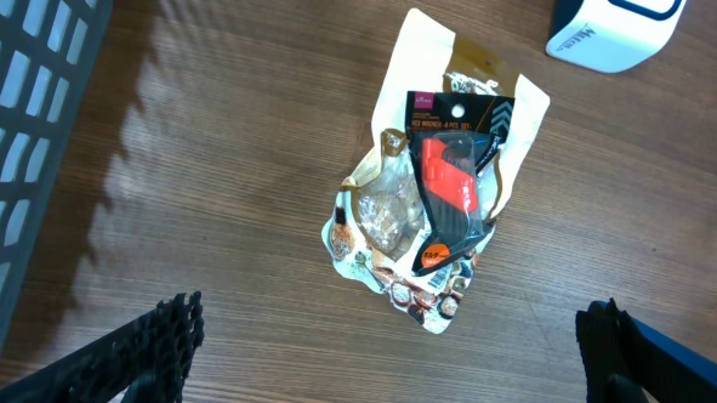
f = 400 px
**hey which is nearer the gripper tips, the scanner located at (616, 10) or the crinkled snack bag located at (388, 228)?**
the crinkled snack bag

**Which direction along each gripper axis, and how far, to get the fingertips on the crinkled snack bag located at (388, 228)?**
right: 0.2 cm; down: 8.3 cm; forward: 17.5 cm

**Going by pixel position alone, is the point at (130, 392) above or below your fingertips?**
below

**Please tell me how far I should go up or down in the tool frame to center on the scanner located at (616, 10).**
up: 6.1 cm

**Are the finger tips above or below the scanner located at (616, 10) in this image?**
below

